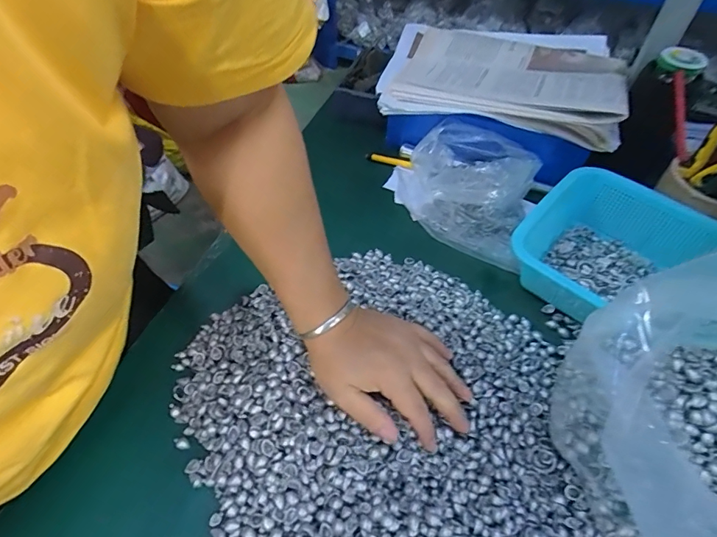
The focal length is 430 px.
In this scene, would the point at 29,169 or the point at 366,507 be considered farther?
the point at 366,507

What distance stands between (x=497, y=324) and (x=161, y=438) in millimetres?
337

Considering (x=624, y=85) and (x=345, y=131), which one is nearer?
(x=624, y=85)

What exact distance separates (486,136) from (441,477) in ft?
1.339

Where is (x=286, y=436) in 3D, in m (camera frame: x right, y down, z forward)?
(-0.059, 0.139, 0.356)

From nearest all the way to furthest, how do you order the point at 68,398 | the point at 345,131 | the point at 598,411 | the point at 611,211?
the point at 68,398, the point at 598,411, the point at 611,211, the point at 345,131

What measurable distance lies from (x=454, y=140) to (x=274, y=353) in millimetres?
363

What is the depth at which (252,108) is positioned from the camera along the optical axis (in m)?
0.276

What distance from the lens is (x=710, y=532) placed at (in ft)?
0.923

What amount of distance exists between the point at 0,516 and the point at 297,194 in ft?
1.149

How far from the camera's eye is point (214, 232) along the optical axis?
5.096 feet

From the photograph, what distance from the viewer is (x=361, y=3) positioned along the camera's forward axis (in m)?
2.458

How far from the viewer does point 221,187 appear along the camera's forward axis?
0.303m

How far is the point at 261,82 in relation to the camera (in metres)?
0.230

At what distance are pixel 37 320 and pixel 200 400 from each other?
22.8cm

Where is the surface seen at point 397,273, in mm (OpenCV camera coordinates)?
(43, 5, 481)

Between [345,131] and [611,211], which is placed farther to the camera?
[345,131]

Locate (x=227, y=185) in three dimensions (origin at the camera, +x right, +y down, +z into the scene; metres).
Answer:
(-0.090, -0.057, 0.298)

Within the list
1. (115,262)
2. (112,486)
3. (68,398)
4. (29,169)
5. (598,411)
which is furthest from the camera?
(112,486)

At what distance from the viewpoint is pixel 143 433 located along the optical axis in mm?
389

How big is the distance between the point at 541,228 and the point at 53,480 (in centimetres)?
53.3

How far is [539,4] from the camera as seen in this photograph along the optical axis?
1.777 m

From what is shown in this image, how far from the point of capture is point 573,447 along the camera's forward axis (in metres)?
0.327
